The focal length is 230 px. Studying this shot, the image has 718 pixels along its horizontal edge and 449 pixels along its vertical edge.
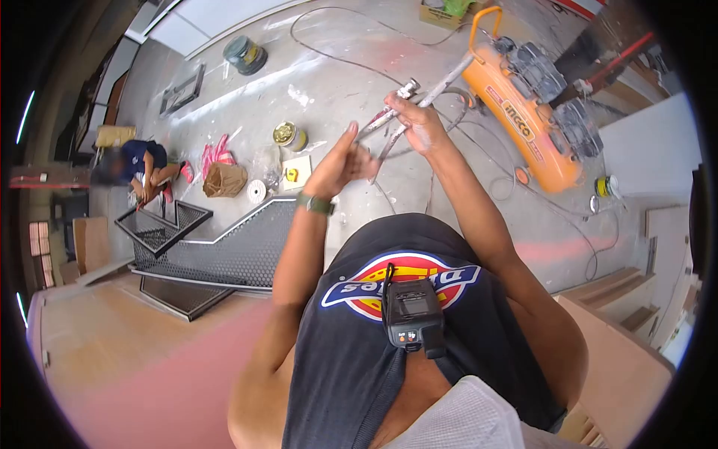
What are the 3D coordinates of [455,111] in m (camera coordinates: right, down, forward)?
(0.679, -0.787, 1.369)

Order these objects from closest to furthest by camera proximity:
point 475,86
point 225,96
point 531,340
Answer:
point 531,340, point 475,86, point 225,96

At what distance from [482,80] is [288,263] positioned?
140.0 cm

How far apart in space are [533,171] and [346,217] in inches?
50.11

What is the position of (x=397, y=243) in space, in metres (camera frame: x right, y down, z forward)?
(0.060, 0.030, 0.341)

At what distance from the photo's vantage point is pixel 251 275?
1.52 meters

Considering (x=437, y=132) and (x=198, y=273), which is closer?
(x=437, y=132)

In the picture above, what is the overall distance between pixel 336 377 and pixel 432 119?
372mm

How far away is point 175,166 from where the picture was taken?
5.076 feet

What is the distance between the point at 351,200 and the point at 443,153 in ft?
3.85

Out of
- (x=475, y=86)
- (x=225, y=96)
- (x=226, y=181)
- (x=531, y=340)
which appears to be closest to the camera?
(x=531, y=340)

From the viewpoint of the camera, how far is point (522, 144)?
3.303 ft

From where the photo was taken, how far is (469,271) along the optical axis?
26.5 centimetres

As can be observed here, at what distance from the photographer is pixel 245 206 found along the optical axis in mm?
1556

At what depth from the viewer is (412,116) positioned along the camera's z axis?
0.32 metres

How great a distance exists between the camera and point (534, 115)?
0.84 metres

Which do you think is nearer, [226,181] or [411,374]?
[411,374]

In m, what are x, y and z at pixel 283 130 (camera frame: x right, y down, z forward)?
(-0.471, -0.585, 1.311)

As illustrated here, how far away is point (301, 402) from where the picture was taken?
157 millimetres

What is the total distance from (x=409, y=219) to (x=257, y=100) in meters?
1.75

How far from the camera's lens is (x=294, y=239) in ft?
1.27

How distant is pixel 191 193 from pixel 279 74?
4.251 ft

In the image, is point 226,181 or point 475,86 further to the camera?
point 226,181
